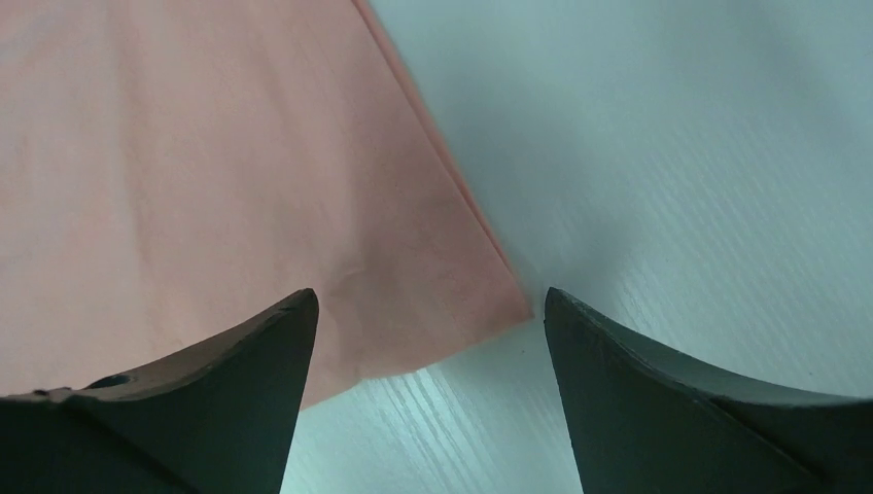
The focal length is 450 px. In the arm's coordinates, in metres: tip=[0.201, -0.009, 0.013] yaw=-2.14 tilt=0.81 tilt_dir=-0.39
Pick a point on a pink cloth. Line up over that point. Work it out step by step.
Pink cloth: pixel (229, 175)
Going straight down, the gripper lands at: (434, 295)
Offset right in the picture ≈ -0.078 m
Offset up in the picture ≈ 0.044 m
Picture right, in the arm's axes = (cos(yaw), sin(yaw)) = (cos(-2.14), sin(-2.14)) = (-0.539, -0.842)
Picture up, in the arm's axes = (-sin(yaw), cos(yaw)) = (0.842, -0.539)
Move = offset right * picture right + offset up * picture up = -0.078 * (-0.539, -0.842) + 0.044 * (0.842, -0.539) = (0.079, 0.042) m
Goal = tip + move = (0.201, -0.009) + (0.079, 0.042) = (0.280, 0.033) m
Length of the move = sqrt(0.079^2 + 0.042^2) = 0.089 m
Lined up to begin with (within 0.02 m)? 0.089 >= 0.02, so no
